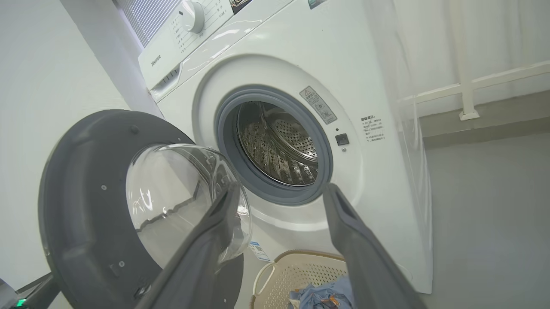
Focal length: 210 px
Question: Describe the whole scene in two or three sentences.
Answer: A white front-loading washing machine stands in a pale room with its round door swung open, showing a metal drum inside. Below it is a beige basket with some blue cloth in it. Two dark gripper fingers reach into the view from the bottom.

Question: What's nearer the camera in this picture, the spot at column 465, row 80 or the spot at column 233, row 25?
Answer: spot at column 233, row 25

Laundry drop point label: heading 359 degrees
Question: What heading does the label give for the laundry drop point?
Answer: 359 degrees

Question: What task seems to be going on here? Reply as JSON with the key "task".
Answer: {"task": "moving laundry between the basket and the washing machine"}

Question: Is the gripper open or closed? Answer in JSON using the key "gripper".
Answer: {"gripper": "open"}

